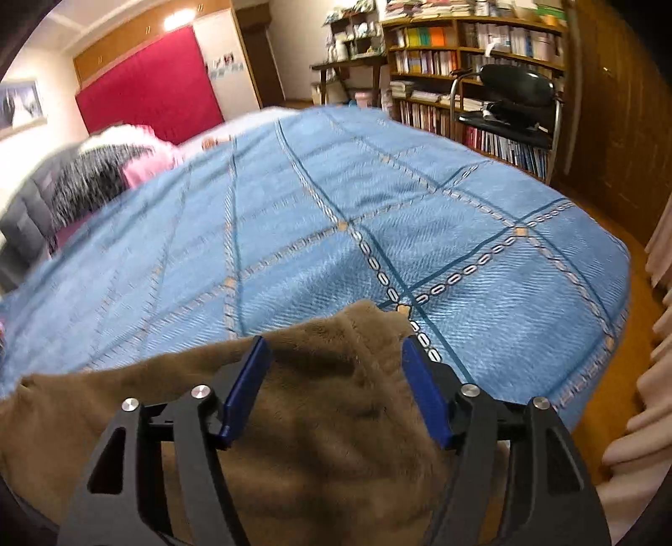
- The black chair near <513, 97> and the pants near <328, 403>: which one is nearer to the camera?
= pants
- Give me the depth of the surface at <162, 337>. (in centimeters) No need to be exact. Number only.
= 21
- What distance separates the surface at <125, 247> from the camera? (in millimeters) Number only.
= 412
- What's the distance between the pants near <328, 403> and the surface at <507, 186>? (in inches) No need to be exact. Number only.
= 11
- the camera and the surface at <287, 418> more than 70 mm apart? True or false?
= True
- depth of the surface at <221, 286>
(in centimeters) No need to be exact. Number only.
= 25
